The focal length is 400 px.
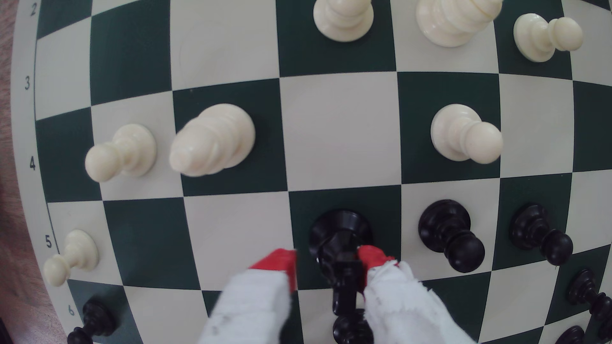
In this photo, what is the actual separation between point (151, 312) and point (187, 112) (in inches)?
3.28

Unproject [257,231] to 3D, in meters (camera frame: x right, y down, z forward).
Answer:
(-0.021, 0.017, 0.129)

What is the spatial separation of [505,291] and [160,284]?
135 millimetres

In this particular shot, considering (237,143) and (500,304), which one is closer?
(237,143)

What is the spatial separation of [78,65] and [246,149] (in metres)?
0.078

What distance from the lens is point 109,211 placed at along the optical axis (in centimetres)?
12.9

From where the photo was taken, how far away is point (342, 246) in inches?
4.57

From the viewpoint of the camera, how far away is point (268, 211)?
0.128 m

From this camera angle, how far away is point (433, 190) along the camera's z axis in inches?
4.94

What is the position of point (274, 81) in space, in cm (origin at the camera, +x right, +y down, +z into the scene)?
(-1.4, -3.0, 11.8)

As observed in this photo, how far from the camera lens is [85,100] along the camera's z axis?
0.390 ft

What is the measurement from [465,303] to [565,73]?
9.8 cm

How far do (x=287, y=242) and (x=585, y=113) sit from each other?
4.91 inches

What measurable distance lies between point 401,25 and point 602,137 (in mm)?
96

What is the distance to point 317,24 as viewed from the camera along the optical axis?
112mm

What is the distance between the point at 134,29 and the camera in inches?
4.46

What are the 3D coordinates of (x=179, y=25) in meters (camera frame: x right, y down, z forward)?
(-0.047, -0.051, 0.113)

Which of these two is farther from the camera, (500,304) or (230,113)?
(500,304)

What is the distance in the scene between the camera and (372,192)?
0.126 metres

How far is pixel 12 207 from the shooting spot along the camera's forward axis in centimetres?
13.1
